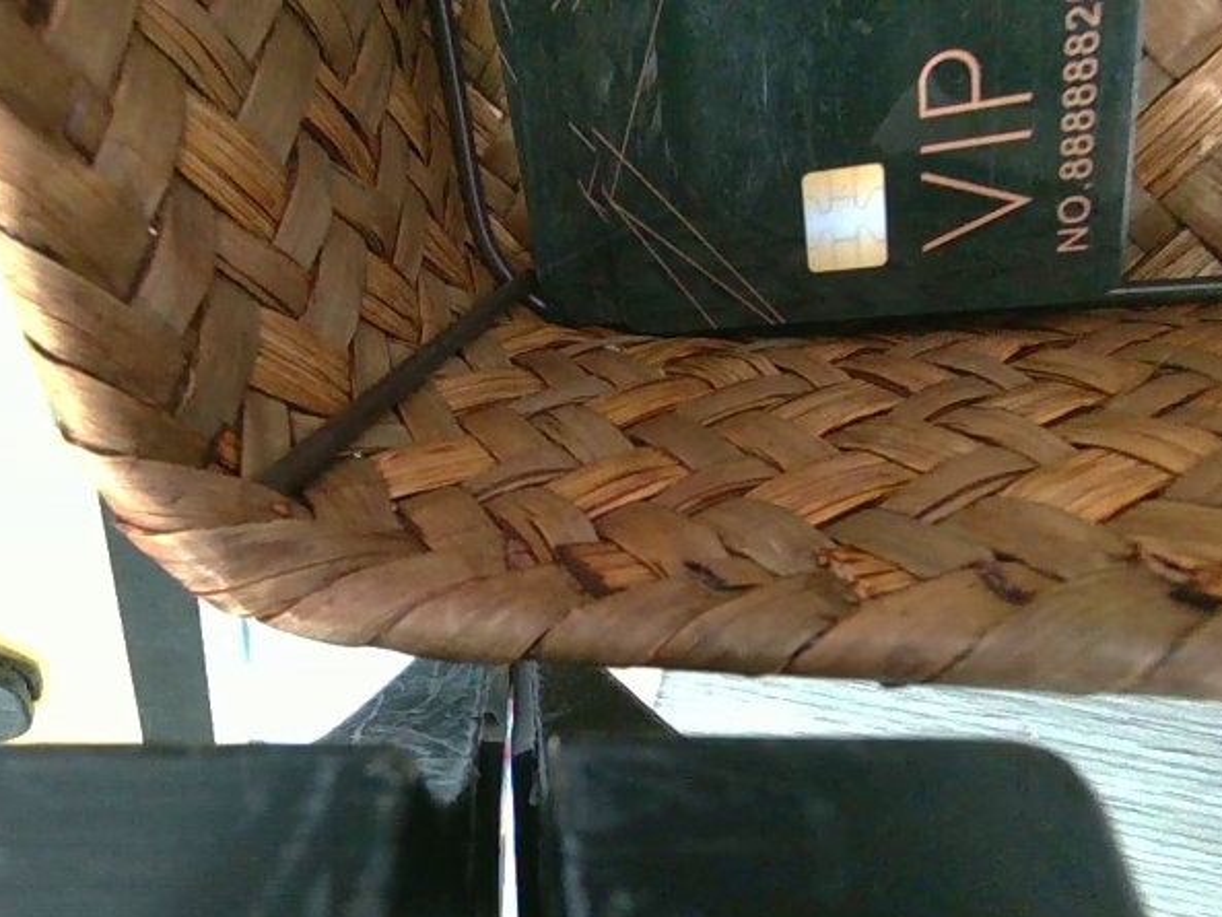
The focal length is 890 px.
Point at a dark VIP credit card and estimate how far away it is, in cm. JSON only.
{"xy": [821, 159], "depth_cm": 9.6}
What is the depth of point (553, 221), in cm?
11.5
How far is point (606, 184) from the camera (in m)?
0.108
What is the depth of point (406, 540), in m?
0.068
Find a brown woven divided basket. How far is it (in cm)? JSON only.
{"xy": [1051, 503], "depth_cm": 6.1}
